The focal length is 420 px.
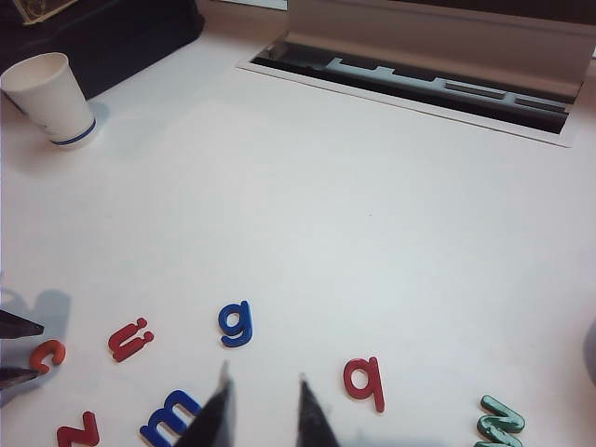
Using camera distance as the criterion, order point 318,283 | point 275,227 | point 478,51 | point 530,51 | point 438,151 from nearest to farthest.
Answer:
1. point 318,283
2. point 275,227
3. point 438,151
4. point 530,51
5. point 478,51

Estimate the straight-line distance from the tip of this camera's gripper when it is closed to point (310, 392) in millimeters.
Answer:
186

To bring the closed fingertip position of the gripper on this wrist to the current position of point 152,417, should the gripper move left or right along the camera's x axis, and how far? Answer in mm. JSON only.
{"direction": "left", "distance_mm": 86}

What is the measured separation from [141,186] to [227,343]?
8.14 inches

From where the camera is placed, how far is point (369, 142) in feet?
1.374

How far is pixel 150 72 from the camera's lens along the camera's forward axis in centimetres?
58.1

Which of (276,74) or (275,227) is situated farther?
(276,74)

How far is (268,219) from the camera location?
369 millimetres

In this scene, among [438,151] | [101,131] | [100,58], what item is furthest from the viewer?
[100,58]

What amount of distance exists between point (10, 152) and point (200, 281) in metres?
0.335

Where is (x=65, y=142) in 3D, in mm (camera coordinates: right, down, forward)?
(-263, -89, 472)

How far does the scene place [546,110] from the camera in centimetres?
41.2

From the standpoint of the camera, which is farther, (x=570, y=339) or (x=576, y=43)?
(x=576, y=43)

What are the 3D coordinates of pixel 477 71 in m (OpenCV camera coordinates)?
(0.193, -0.168, 0.473)

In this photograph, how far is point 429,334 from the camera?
0.920 ft

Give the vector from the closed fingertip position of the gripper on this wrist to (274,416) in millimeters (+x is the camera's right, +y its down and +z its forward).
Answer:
(-9, 82, 165)

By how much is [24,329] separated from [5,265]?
0.116 m

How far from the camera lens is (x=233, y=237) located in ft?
1.188

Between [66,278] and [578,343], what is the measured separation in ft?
1.255

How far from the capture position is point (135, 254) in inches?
14.34

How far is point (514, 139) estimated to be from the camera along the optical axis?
1.285 feet

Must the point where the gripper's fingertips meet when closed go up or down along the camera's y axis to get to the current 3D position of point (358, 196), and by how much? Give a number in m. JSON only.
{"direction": "up", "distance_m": 0.060}

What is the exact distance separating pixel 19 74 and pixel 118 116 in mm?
107

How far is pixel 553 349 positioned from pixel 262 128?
0.334 metres

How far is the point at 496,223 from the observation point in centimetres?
33.2

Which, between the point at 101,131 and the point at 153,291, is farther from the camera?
the point at 101,131

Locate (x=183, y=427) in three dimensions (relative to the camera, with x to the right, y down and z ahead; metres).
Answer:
(-0.073, 0.126, 0.261)
